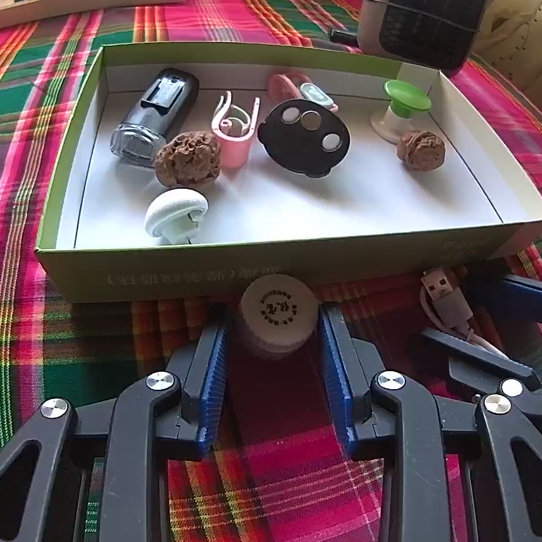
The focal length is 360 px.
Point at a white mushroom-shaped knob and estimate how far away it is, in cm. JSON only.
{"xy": [175, 213], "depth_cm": 12.4}
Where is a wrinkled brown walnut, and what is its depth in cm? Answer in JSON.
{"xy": [189, 160], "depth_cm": 14.0}
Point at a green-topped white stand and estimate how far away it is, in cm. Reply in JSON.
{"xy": [402, 109], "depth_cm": 20.6}
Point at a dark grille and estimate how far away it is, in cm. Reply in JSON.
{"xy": [423, 2], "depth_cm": 24.7}
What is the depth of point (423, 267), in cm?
15.3
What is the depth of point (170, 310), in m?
0.127
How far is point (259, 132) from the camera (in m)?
0.182
